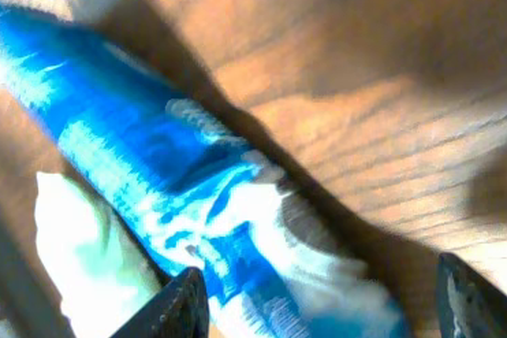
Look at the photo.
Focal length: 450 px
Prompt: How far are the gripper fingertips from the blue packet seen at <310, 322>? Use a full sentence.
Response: The blue packet seen at <310, 322> is located 0.022 m from the end effector's fingertips.

